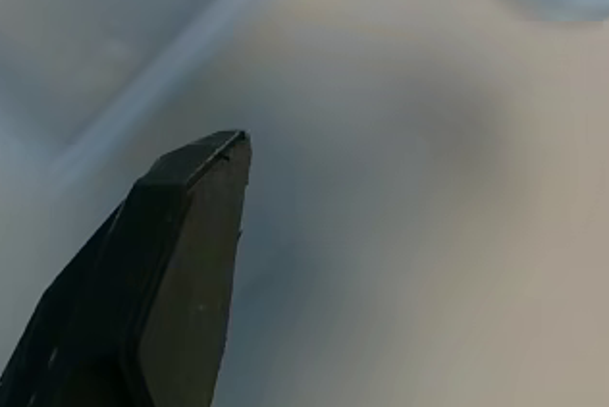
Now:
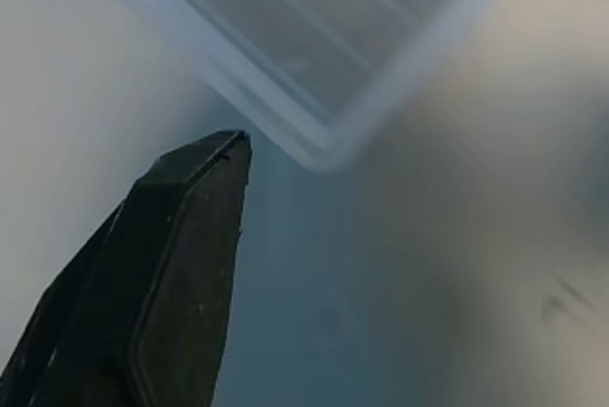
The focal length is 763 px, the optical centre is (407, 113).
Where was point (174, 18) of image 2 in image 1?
out of view
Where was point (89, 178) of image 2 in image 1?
out of view
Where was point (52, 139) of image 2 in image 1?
out of view
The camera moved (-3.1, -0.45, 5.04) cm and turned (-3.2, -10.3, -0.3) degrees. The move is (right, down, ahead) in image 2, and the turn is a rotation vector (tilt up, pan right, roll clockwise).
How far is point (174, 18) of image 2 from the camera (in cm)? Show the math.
Same point in image 1: out of view, so can't triangulate
Depth ≈ 15.5 cm
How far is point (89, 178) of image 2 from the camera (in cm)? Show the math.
Same point in image 1: out of view, so can't triangulate
Depth ≈ 14.6 cm
